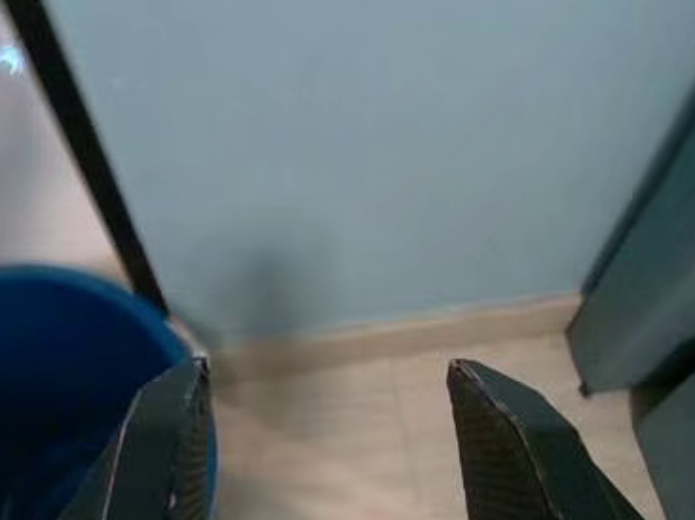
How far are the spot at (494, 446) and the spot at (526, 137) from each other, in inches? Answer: 20.3
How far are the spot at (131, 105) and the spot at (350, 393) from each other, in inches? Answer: 18.2
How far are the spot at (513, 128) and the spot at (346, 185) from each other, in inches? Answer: 5.0
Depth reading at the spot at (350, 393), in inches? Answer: 33.3
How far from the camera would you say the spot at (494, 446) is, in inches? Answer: 3.6
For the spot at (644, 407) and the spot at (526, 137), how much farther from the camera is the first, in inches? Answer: 9.8
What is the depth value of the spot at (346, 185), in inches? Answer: 23.3
